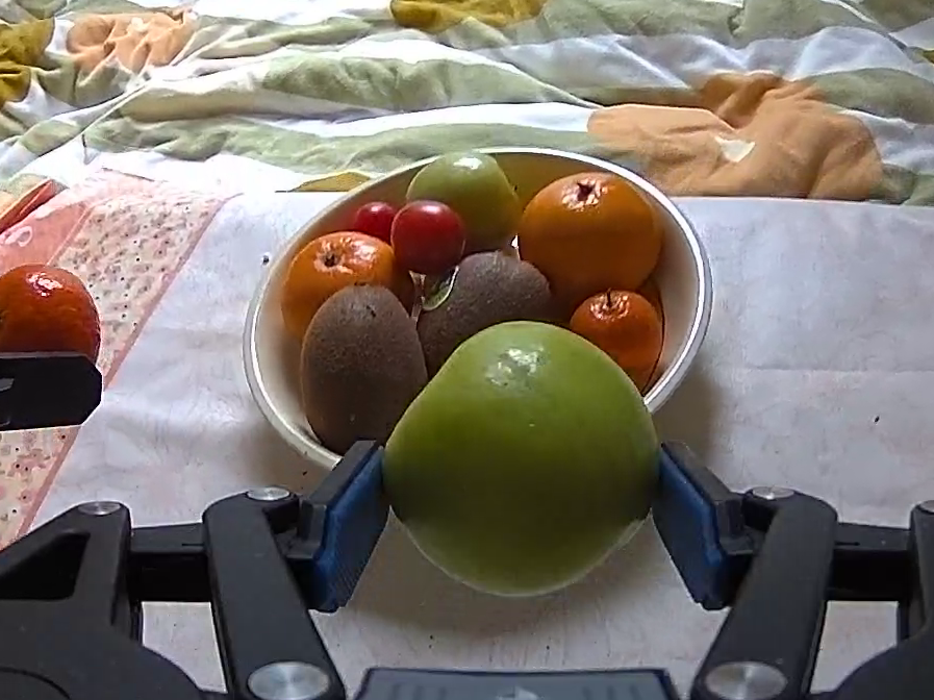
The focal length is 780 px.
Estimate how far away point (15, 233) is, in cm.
47.5
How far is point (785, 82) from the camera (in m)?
0.782
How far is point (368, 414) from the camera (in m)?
0.281
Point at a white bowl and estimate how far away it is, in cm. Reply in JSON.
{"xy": [685, 270], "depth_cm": 32.9}
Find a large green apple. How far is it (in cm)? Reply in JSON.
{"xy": [523, 463], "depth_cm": 11.8}
